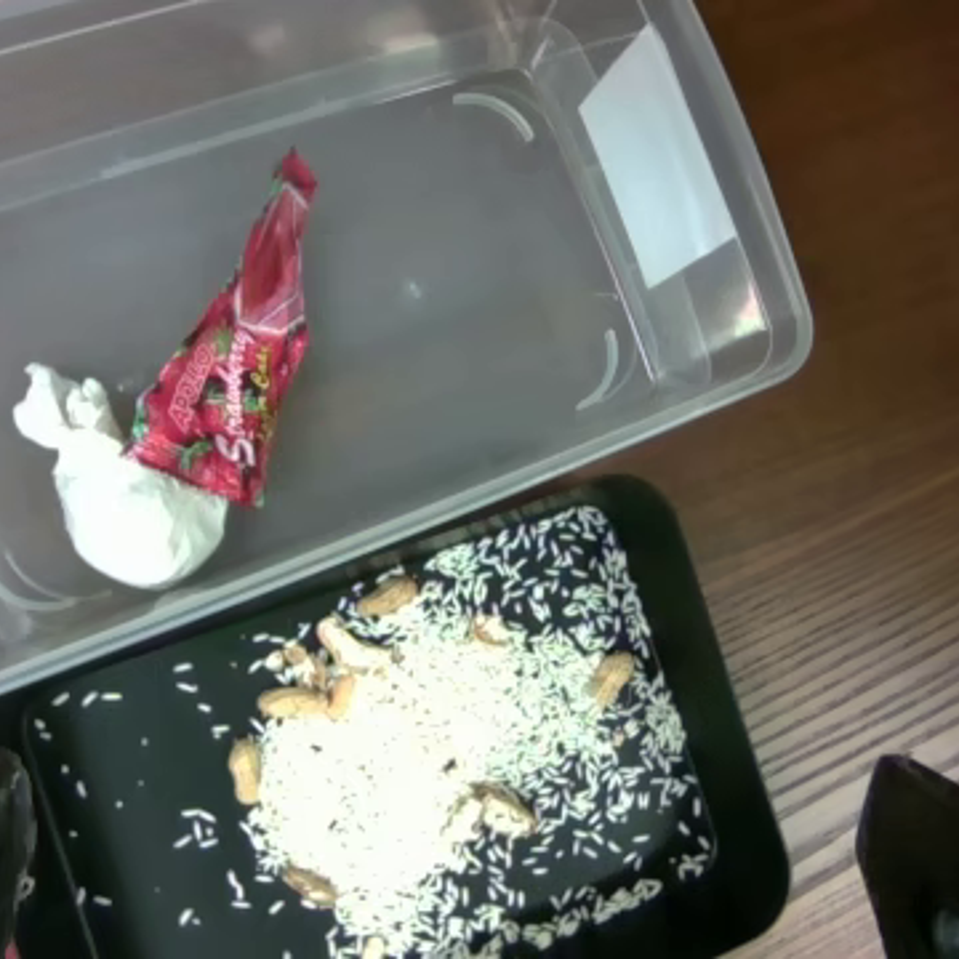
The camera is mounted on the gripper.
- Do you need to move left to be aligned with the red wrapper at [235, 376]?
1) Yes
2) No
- 1
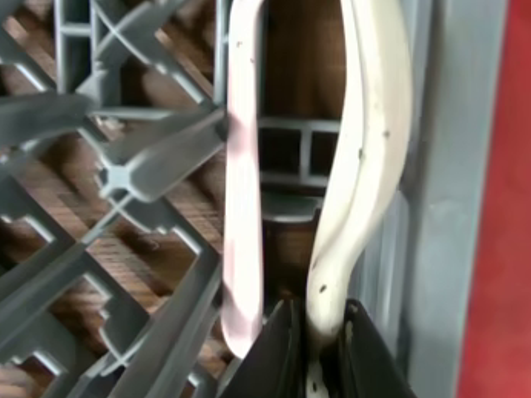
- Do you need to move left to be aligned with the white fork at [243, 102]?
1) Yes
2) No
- 1
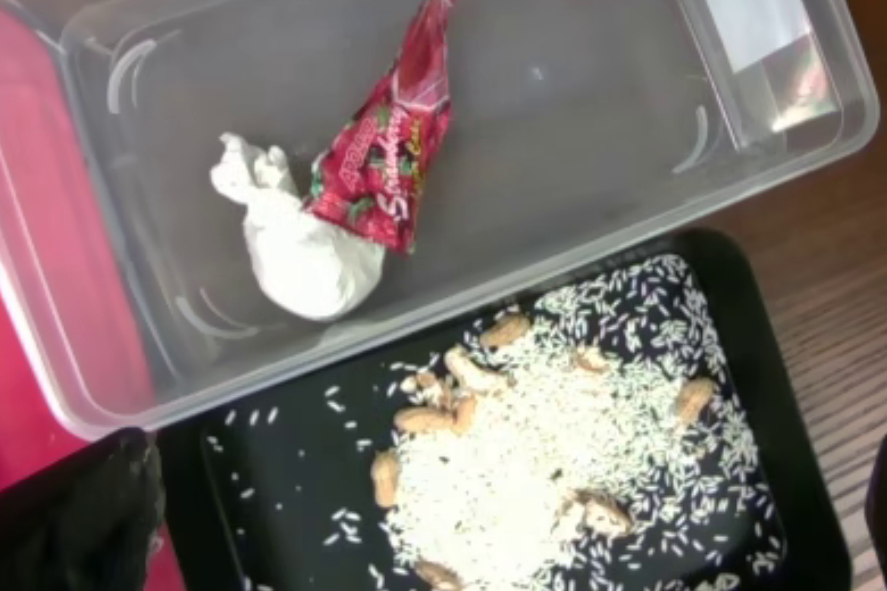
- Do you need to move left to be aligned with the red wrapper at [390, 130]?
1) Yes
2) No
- 1
